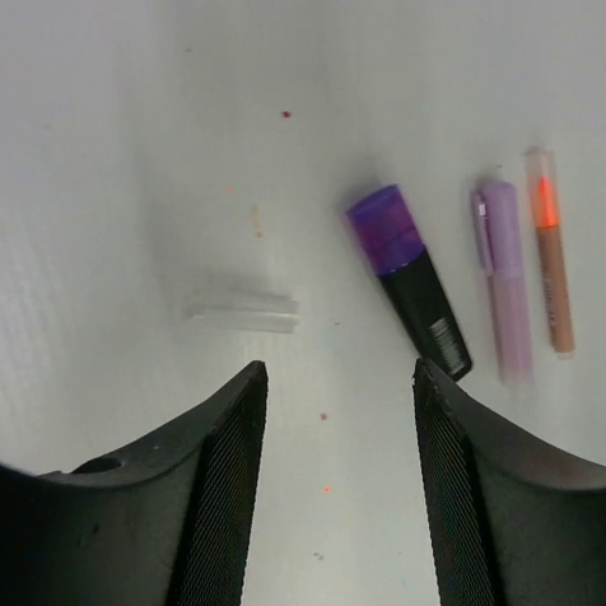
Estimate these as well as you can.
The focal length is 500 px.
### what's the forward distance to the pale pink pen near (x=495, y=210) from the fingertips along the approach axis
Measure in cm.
Around 10.4 centimetres to go.

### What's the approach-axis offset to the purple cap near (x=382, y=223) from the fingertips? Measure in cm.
8.5 centimetres along the approach axis.

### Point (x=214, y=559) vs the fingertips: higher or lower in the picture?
In the picture, point (x=214, y=559) appears lower than the fingertips.

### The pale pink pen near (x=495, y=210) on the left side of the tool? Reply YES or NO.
NO.

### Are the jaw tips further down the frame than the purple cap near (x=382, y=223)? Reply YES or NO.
YES.

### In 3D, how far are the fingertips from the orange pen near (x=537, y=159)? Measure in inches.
It's 7.0 inches.

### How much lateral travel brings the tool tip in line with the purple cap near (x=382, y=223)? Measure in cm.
Just about 1.9 centimetres right.

